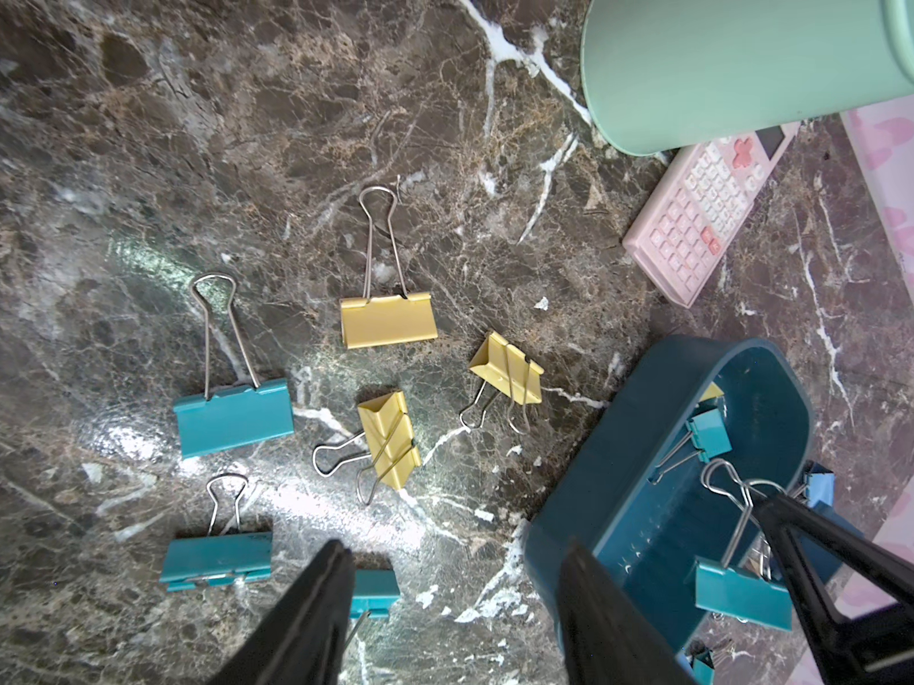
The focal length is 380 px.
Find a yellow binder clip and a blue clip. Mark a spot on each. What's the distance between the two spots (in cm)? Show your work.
Yellow binder clip: at (381, 320), depth ~ 21.1 cm
Blue clip: at (377, 592), depth ~ 24.4 cm
Offset in the image plane ~ 16.0 cm
Depth offset = 24.4 - 21.1 = 3.3 cm
Distance = sqrt(offset in the image plane**2 + depth offset**2) = sqrt(16.0**2 + 3.3**2) = 16.3 cm
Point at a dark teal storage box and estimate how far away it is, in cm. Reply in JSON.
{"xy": [644, 527], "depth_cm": 35.7}
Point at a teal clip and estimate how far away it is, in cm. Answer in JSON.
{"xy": [243, 416], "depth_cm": 19.2}
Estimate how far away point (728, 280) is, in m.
0.329
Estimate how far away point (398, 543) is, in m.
0.262
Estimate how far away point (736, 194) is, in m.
0.286
